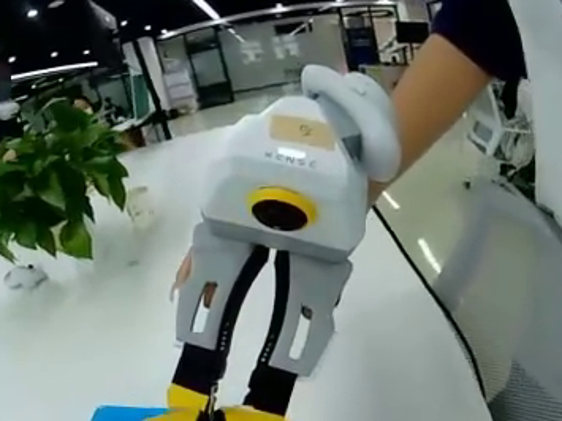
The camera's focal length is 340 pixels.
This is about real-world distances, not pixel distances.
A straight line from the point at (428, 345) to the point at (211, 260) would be 0.299 meters long.
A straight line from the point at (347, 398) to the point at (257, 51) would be 6.343 meters long.
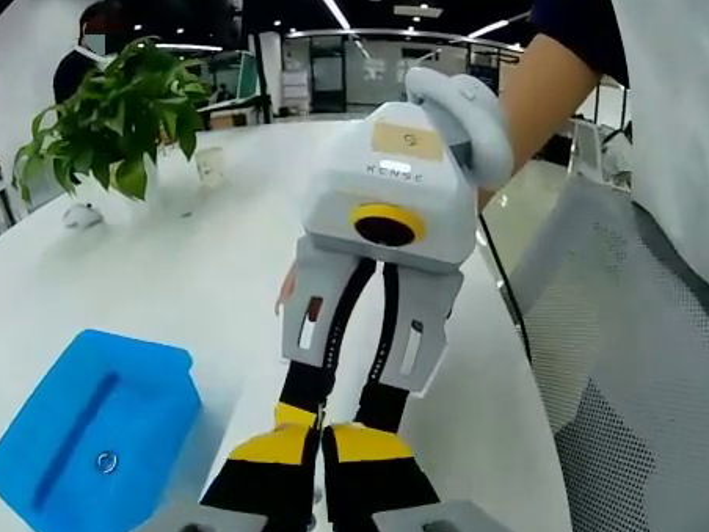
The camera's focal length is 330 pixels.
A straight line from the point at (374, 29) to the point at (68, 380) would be 6.594 meters long.
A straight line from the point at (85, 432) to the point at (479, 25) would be 6.706 meters long.
